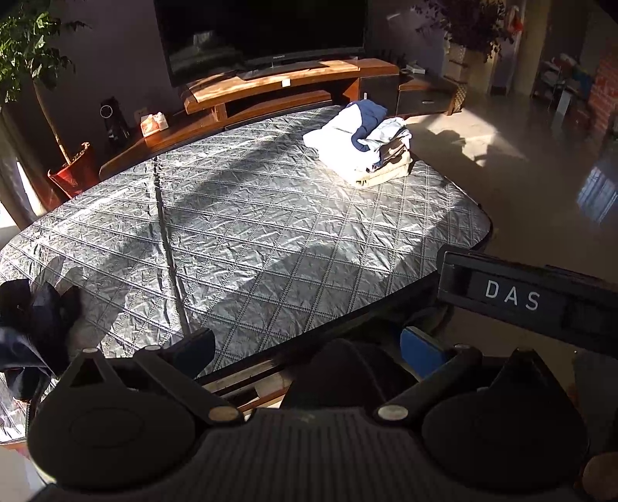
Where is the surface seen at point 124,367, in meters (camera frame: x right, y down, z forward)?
(-0.061, 0.035, 0.078)

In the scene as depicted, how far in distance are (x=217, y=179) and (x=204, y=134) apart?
0.68 meters

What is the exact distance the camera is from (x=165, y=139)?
1.09 metres

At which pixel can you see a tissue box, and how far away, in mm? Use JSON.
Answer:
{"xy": [155, 124], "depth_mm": 1105}

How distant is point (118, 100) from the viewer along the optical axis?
100.8 cm

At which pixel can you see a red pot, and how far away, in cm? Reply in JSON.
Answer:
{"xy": [75, 174], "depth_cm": 91.5}

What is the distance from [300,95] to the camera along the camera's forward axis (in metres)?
1.27

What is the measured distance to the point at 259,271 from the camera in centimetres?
46.9

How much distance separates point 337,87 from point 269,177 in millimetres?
1126

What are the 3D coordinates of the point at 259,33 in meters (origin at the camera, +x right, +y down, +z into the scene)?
(-0.226, -1.082, 1.023)

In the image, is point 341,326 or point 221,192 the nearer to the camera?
point 341,326

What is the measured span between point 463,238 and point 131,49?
148.7 cm

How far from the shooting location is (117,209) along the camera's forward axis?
593mm

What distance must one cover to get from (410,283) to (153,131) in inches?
51.18

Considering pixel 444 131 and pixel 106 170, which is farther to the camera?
pixel 444 131

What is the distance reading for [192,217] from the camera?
1.822 ft

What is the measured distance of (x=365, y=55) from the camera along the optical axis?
139.6cm

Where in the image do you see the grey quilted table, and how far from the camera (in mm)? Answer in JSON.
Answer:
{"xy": [247, 239], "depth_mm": 513}

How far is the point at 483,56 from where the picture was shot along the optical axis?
138.6cm

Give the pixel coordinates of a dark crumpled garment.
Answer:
(31, 328)

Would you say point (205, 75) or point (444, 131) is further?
point (444, 131)
